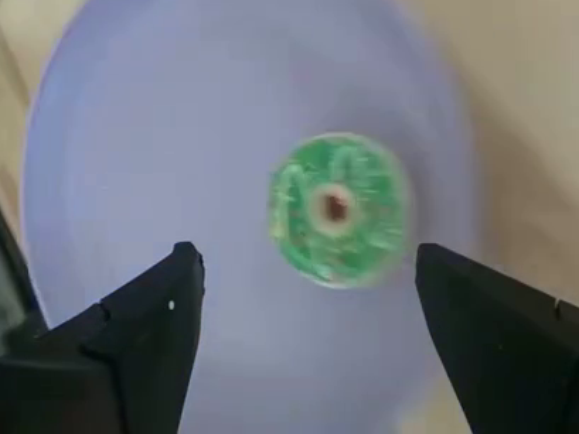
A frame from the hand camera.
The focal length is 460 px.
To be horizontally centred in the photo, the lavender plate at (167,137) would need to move right.
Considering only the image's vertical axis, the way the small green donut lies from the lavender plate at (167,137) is down.
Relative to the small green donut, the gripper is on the left.
